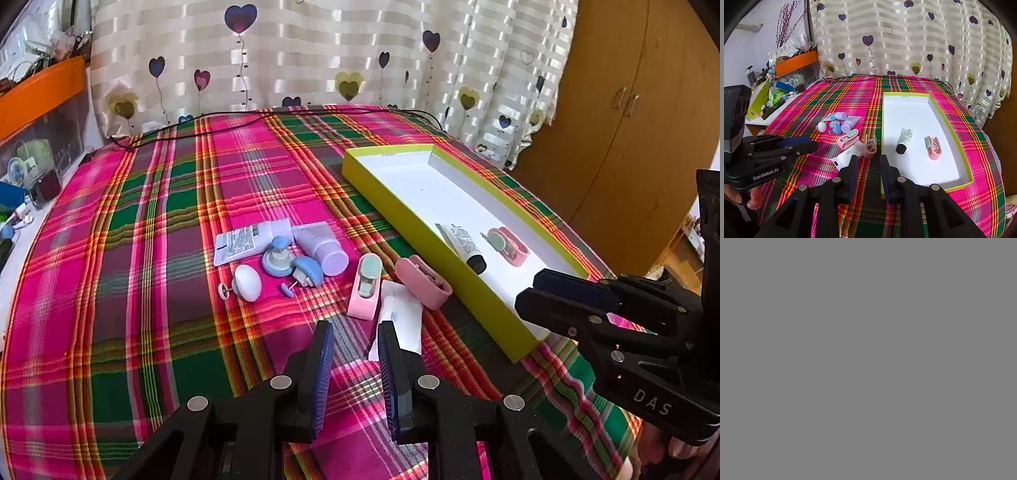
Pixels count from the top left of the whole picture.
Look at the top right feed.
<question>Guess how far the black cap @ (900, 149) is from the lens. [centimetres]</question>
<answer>19.1cm</answer>
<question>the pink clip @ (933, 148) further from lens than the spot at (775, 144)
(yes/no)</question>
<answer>yes</answer>
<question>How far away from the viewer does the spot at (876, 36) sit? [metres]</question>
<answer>0.436m</answer>
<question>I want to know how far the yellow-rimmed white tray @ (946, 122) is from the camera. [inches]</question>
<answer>8.4in</answer>
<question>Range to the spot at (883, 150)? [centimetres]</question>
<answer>21.1cm</answer>
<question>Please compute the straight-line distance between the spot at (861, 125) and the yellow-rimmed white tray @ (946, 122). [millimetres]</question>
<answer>205mm</answer>
